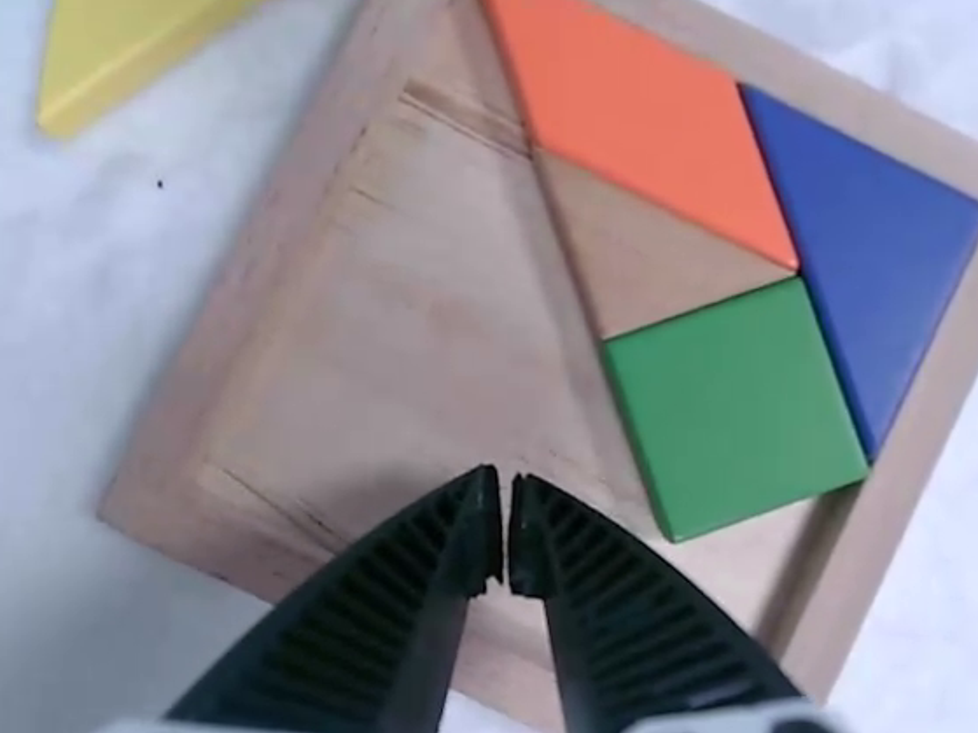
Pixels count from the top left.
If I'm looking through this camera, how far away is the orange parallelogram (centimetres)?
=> 13.4cm
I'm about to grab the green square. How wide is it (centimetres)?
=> 3.5cm
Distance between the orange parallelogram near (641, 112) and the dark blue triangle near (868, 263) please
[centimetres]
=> 4.5cm
